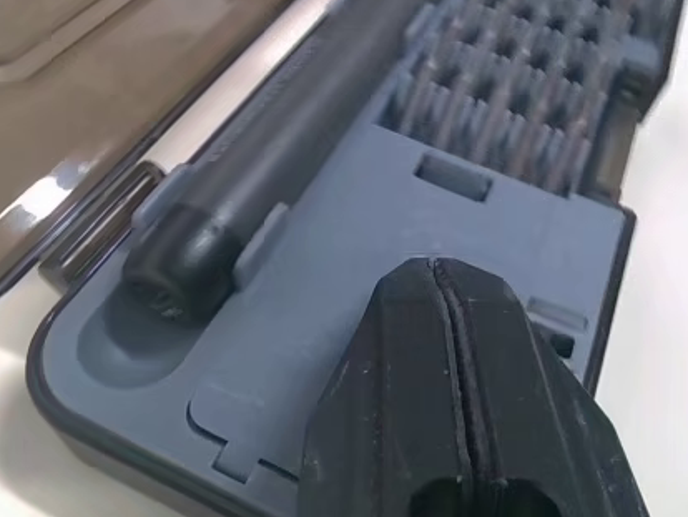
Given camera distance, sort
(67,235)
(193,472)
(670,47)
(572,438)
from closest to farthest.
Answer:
(572,438) → (193,472) → (67,235) → (670,47)

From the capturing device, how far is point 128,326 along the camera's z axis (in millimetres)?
101

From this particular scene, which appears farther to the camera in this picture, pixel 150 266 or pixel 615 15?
pixel 615 15

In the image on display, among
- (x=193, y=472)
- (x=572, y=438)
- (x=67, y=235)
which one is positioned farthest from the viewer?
(x=67, y=235)

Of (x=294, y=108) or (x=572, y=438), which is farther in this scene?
(x=294, y=108)

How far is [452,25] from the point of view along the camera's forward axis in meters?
0.146

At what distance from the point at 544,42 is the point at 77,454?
4.94 inches

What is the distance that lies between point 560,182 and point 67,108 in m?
0.094

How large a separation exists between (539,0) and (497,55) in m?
0.024

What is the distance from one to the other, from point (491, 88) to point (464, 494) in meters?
0.100

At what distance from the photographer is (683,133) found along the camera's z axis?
15.3cm

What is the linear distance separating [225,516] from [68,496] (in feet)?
0.086

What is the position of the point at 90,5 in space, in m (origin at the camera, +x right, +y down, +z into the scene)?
(-0.051, -0.051, 0.131)

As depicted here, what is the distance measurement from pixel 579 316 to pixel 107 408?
0.238ft

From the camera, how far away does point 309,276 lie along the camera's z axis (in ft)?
0.350

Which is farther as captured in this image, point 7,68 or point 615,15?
point 615,15

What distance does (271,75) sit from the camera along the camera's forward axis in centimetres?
13.3

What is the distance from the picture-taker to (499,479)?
55 millimetres

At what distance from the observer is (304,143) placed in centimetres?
11.6

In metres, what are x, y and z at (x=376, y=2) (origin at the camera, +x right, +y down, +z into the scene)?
(0.007, -0.056, 0.141)

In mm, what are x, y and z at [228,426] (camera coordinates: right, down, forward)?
(-16, 23, 92)

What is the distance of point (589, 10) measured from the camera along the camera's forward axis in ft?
0.501

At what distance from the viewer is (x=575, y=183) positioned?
0.122 meters
